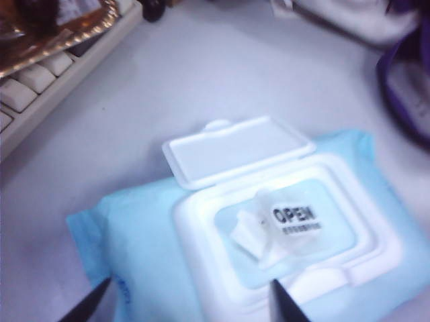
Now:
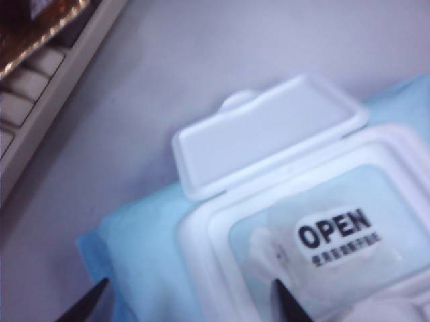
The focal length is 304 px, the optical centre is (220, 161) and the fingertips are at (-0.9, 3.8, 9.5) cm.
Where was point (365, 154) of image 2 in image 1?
[314, 171]
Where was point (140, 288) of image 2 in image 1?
[136, 255]
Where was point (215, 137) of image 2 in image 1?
[202, 148]
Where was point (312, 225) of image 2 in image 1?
[281, 210]
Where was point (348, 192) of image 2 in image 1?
[301, 194]
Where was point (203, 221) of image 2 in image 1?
[197, 204]
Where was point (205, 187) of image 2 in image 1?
[197, 181]
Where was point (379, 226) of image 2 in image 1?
[321, 219]
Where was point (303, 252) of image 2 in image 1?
[277, 223]
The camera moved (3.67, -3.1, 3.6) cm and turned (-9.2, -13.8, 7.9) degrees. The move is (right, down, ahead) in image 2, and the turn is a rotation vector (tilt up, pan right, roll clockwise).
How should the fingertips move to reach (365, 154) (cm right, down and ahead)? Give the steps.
Match in image 1: (314, 171)
Lens distortion: small
With the camera's turn undone = (314, 171) rotated by (9.2, 13.8, -7.9) degrees = (401, 100)
Parallax in y = 100 - 154 = -54 px
Pixels from centre = 100 - 161 = -61 px
Depth = (focal length * move down - pixels from centre * move ahead) / parallax = (304 * (-3.1) - (-61) * 3.6) / (-54) = (-942.4 - (-219.6)) / (-54) = -722.8 / (-54) = 13.4 cm
Right of the camera = (x - centre x) * depth / focal length = (365 - 220) * 13.4 / 304 = 6.4 cm
Down from the camera = (y - centre y) * depth / focal length = (154 - 161) * 13.4 / 304 = -0.3 cm
From the fingertips = (right, down, depth) - fingertips = (6.4, -0.3, 13.4) - (-0.9, 3.8, 9.5) = (7.3, -4.1, 3.9) cm
Between the fingers? no
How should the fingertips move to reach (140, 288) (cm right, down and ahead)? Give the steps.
Match in image 1: (136, 255)
Lens distortion: small
With the camera's turn undone = (136, 255) rotated by (9.2, 13.8, -7.9) degrees = (222, 206)
Parallax in x = 222 - 140 = 82 px
Pixels from centre = 222 - 220 = 2 px
Depth = (focal length * move right - pixels from centre * move ahead) / parallax = (304 * 3.67 - 2 * 3.6) / 82 = (1115.68 - 7.2) / 82 = 1108.48 / 82 = 13.5 cm
Right of the camera = (x - centre x) * depth / focal length = (140 - 220) * 13.5 / 304 = -3.6 cm
Down from the camera = (y - centre y) * depth / focal length = (288 - 161) * 13.5 / 304 = 5.6 cm
From the fingertips = (right, down, depth) - fingertips = (-3.6, 5.6, 13.5) - (-0.9, 3.8, 9.5) = (-2.7, 1.8, 4.0) cm
Between the fingers? no
